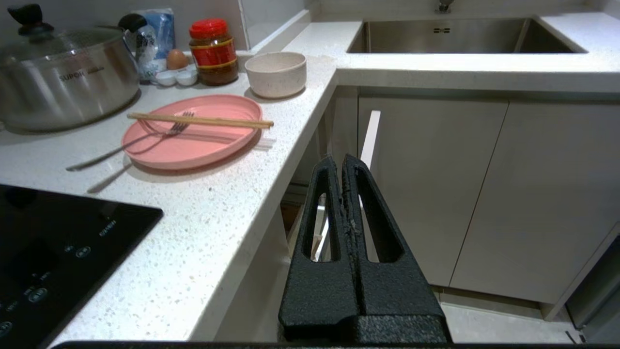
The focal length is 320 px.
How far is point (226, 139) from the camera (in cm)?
46.4
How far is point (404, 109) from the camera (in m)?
0.73
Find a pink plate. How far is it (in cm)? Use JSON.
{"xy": [205, 143], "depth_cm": 46.0}
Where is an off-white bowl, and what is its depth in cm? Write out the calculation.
Pixel: (278, 80)
Edges: (248, 77), (306, 72)
Size in pixels = √((306 - 248)² + (77 - 72)²) = 58 px
True size ≈ 10.6 cm
Distance from the camera = focal length · true size / size in pixels = 320 · 10.6 / 58 = 58.5 cm
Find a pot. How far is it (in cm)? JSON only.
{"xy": [68, 69], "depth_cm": 50.0}
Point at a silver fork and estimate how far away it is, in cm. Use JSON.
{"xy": [179, 126], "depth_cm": 50.1}
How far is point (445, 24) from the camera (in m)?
1.02
